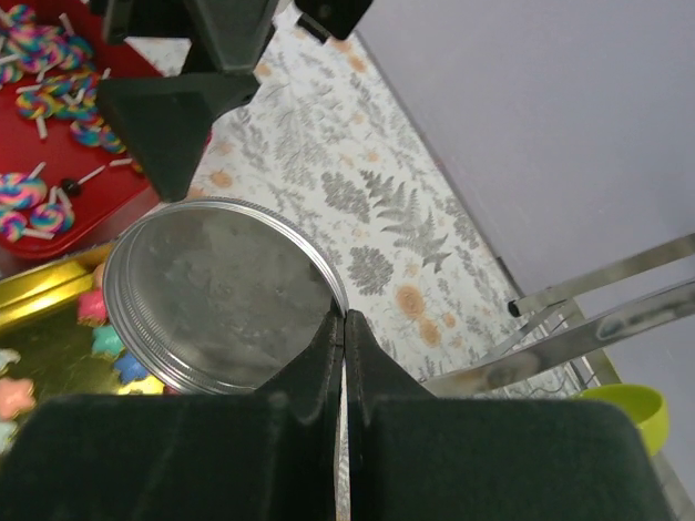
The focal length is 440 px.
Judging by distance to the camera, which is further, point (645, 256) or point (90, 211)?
point (645, 256)

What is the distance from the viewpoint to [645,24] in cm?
44.3

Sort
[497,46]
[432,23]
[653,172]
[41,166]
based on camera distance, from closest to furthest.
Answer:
[41,166] → [653,172] → [497,46] → [432,23]

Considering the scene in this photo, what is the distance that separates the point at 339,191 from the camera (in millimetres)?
498

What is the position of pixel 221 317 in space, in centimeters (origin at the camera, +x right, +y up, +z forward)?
(-4.6, -2.1, 16.0)

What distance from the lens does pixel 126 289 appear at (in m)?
0.150

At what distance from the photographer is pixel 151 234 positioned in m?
0.141

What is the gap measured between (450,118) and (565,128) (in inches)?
6.29

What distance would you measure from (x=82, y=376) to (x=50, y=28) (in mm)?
292

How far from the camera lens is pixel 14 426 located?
25.7 centimetres

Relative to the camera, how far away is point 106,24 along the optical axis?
0.212 meters

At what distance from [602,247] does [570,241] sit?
39 mm

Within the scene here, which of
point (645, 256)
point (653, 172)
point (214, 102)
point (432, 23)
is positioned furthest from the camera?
point (432, 23)

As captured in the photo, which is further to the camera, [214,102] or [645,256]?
[645,256]

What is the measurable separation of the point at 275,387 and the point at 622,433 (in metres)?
0.064

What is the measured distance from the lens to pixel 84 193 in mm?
343

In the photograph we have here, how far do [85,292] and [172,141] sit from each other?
6.00 inches

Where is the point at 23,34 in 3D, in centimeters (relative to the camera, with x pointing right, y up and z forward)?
(-25.3, 17.6, 34.1)

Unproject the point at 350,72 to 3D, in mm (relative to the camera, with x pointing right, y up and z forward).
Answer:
(5, 259, 601)

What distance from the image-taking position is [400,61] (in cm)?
65.0

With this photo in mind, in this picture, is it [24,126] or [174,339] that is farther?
[24,126]

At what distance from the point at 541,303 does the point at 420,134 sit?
0.966 feet

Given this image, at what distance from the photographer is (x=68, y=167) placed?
13.54 inches
